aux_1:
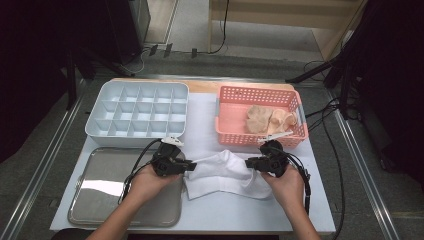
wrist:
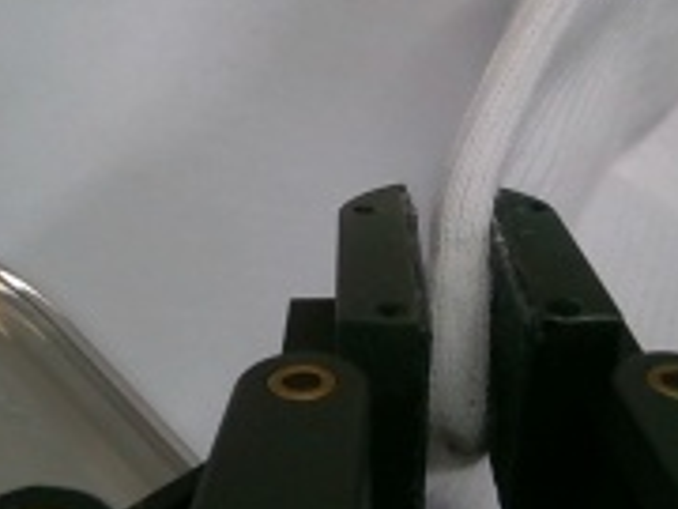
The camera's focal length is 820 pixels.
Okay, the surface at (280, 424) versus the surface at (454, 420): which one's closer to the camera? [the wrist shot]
the surface at (280, 424)
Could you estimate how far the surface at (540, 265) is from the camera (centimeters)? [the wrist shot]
8.7 cm
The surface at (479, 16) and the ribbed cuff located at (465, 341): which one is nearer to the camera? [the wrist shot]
the ribbed cuff located at (465, 341)
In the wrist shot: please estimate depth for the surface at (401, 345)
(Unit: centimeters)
7.9 cm
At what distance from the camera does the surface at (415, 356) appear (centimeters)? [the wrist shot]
7.9 cm
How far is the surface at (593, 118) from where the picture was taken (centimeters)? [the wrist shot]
16.7 cm
